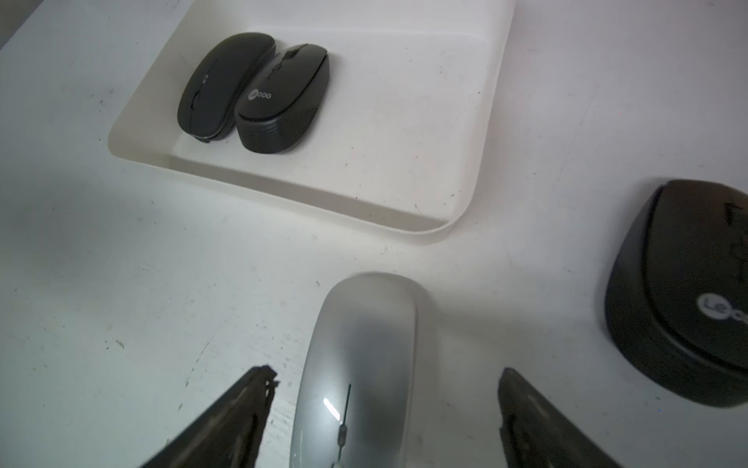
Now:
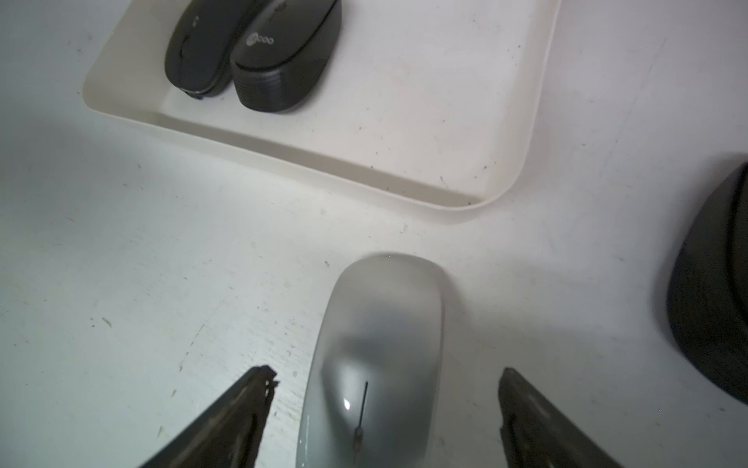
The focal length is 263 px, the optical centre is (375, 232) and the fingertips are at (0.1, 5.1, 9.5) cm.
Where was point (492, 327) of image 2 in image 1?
[461, 333]
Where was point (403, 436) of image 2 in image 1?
[380, 430]
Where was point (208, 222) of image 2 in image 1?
[213, 250]
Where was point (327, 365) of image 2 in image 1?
[317, 372]
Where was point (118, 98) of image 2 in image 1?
[137, 144]
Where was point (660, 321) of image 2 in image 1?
[602, 324]
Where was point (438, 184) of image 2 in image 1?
[412, 210]
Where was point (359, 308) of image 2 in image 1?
[345, 321]
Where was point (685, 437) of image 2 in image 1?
[628, 424]
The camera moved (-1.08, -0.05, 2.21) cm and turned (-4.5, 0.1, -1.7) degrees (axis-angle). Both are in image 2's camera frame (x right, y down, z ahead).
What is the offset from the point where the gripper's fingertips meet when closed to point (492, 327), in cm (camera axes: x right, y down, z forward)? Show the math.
Match in image 1: (461, 333)
Lens distortion: small
With the camera's turn undone = (461, 333) rotated by (4.5, -0.1, 1.7) degrees = (456, 312)
Parallax in x = 456 − 492 = -36 px
Pixels from centre = 456 − 375 = 81 px
Depth = (focal length × move right − pixels from centre × move ahead) ÷ parallax = (263 × (-1.08) − 81 × 2.21) ÷ (-36) = (-284.04 − 179.01) ÷ (-36) = -463.05 ÷ (-36) = 12.9 cm
Right of the camera ≈ 5.7 cm
Down from the camera ≈ 4.3 cm
Offset = (right, down, depth) − fingertips = (5.7, 4.3, 12.9) − (0.1, 5.1, 9.5) = (5.6, -0.8, 3.4) cm
Would the fingertips close on that exact spot? no
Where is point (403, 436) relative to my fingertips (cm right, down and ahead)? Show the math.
Match in image 1: (380, 430)
Lens distortion: small
With the camera's turn undone = (380, 430) rotated by (4.5, -0.1, 1.7) degrees = (374, 399)
Parallax in y = 399 − 436 = -37 px
Pixels from centre = 399 − 232 = 167 px
Depth = (focal length × move down − pixels from centre × move ahead) ÷ parallax = (263 × (-0.05) − 167 × 2.21) ÷ (-37) = (-13.15 − 369.07) ÷ (-37) = -382.22 ÷ (-37) = 10.3 cm
Right of the camera ≈ 1.1 cm
Down from the camera ≈ 7.5 cm
Offset = (right, down, depth) − fingertips = (1.1, 7.5, 10.3) − (0.1, 5.1, 9.5) = (1.0, 2.4, 0.8) cm
Would the fingertips close on that exact spot? no
